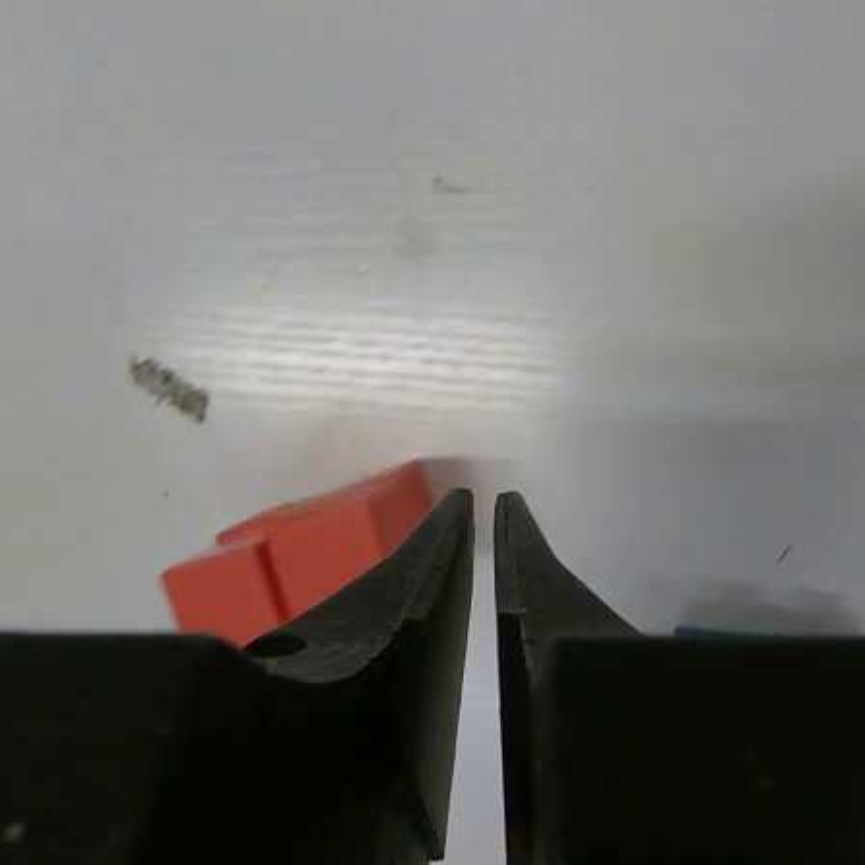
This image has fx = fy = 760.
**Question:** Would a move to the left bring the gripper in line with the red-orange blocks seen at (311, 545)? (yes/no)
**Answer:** yes

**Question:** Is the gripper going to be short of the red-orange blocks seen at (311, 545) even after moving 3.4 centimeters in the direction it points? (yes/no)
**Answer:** no

